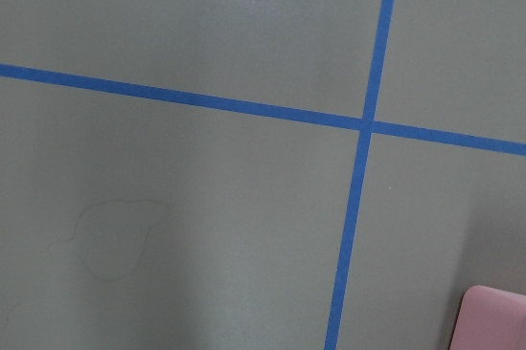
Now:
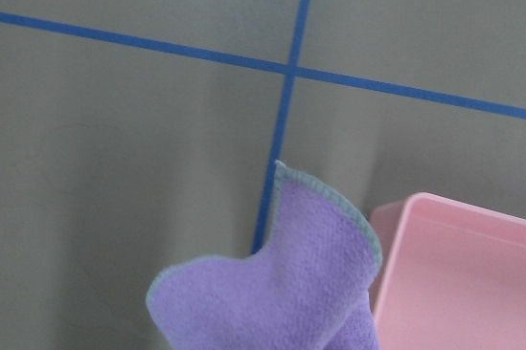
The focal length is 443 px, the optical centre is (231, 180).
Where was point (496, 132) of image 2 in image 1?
out of view
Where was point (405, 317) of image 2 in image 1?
out of view
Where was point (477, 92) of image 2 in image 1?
out of view
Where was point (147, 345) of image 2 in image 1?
out of view
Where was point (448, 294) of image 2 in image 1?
out of view
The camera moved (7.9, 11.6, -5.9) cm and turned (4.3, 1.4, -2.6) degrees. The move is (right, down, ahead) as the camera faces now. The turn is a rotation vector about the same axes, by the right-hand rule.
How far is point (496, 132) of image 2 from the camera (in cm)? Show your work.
Match in image 1: out of view, so can't triangulate
Depth by eye ≈ 44.0 cm
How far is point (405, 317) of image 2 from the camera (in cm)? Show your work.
Match in image 1: out of view, so can't triangulate
Depth by eye ≈ 40.2 cm
